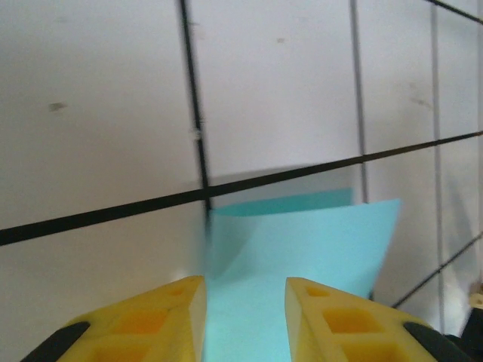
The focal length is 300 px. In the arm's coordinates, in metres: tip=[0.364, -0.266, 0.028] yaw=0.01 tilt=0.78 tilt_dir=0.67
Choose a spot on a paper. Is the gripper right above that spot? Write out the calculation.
Paper: at (302, 241)
Going straight down, the gripper lands at: (212, 275)
Offset right in the picture ≈ 0.048 m
Offset up in the picture ≈ 0.006 m
Picture right, in the arm's axes = (cos(yaw), sin(yaw)) = (cos(0.01), sin(0.01)) = (1.000, 0.010)
Picture up, in the arm's axes = (-sin(yaw), cos(yaw)) = (-0.010, 1.000)
Move = offset right × picture right + offset up × picture up = 0.048 × (1.000, 0.010) + 0.006 × (-0.010, 1.000) = (0.048, 0.006) m
New position = tip + move = (0.364, -0.266) + (0.048, 0.006) = (0.412, -0.260) m
Distance to move = √(0.048² + 0.006²) = 0.048 m
Lined up (within 0.02 m)? 0.048 ≥ 0.02, so no
